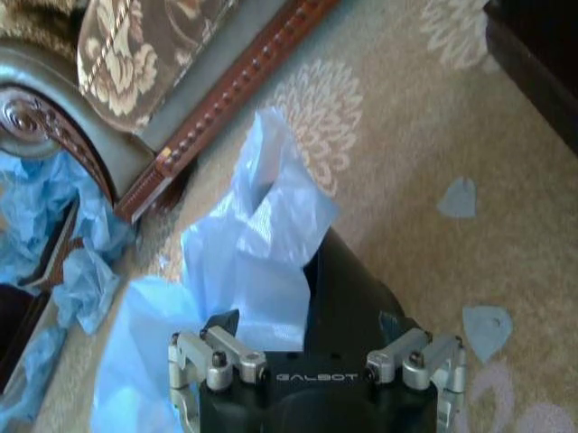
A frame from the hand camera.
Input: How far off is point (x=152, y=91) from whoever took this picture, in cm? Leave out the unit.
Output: 73.9
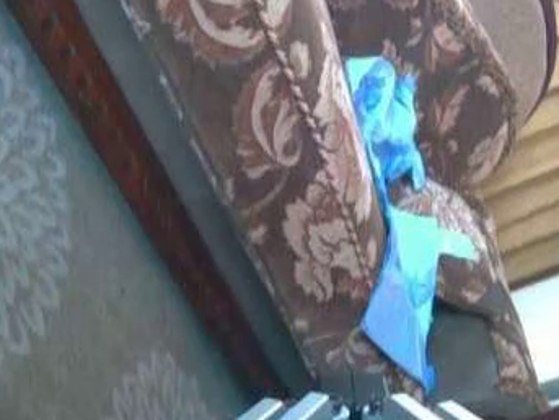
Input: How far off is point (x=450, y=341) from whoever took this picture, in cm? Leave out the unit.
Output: 135.9
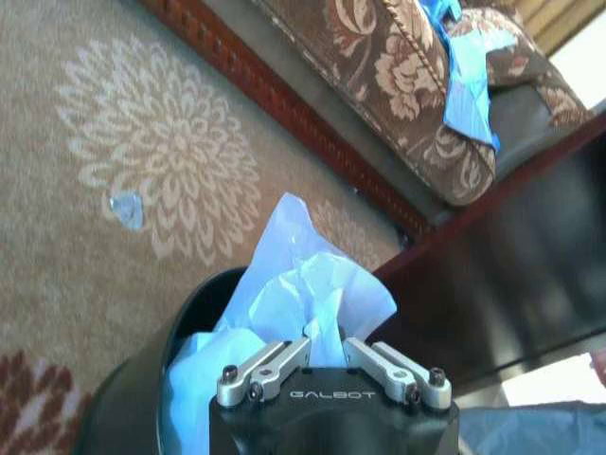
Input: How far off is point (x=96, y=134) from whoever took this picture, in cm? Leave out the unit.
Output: 54.6
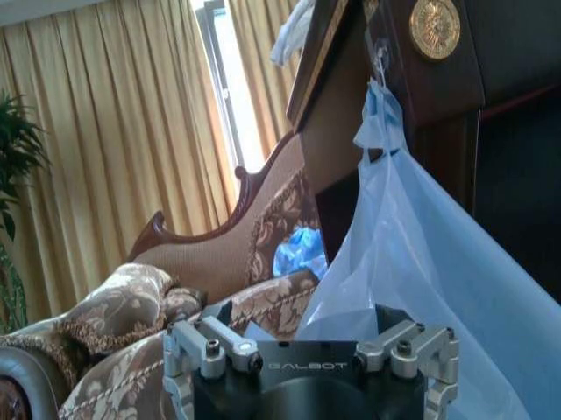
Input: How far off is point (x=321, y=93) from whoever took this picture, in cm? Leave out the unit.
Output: 48.1
